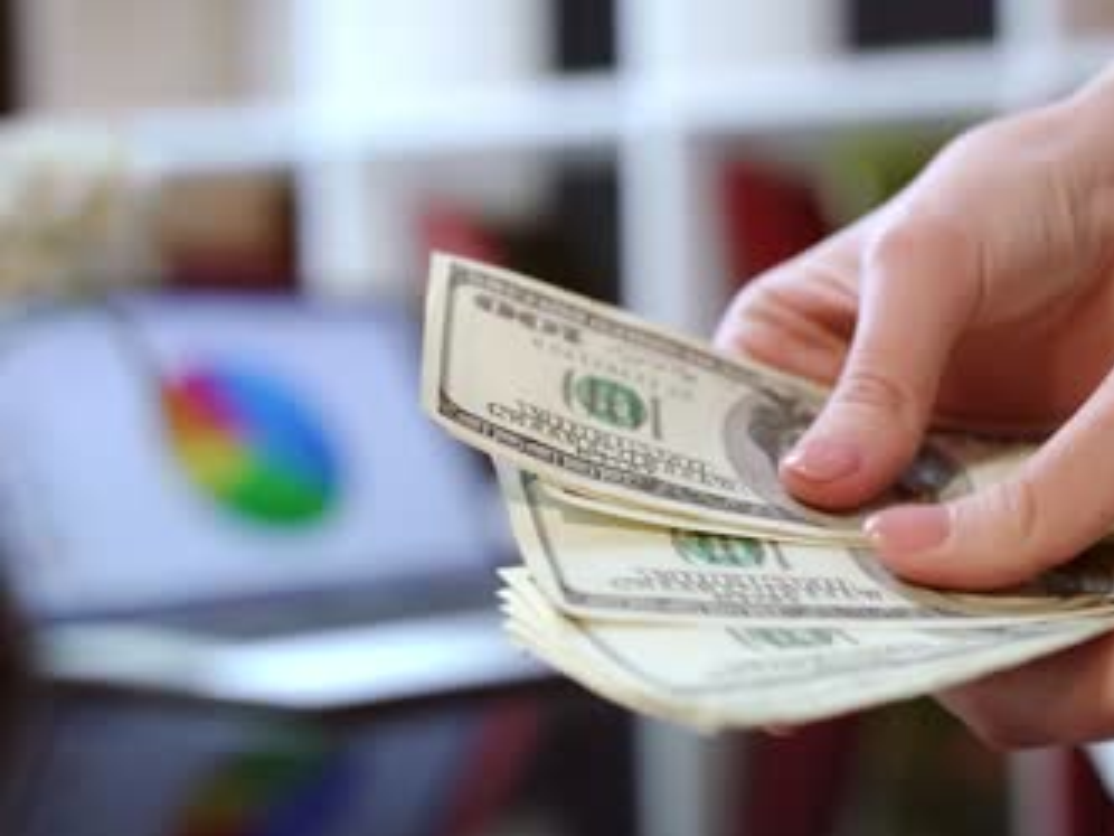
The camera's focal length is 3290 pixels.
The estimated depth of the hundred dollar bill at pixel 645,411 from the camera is 65.0 cm.
